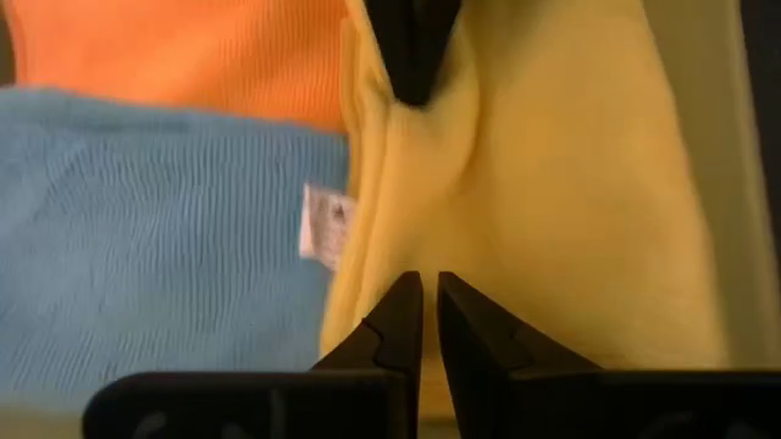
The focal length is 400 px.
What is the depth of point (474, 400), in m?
0.075
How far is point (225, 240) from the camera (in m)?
0.128
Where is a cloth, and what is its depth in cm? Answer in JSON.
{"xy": [159, 281], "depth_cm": 12.9}
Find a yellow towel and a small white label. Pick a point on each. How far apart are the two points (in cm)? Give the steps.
Yellow towel: at (521, 188), depth ≈ 11.8 cm
Small white label: at (330, 206), depth ≈ 12.2 cm
Gap across the image ≈ 5.8 cm
Depth gap = 12.2 − 11.8 = 0.4 cm
Total distance = √(gap across the image² + depth gap²) = √(5.8² + 0.4²) = 5.8 cm
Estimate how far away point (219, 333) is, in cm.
12.6
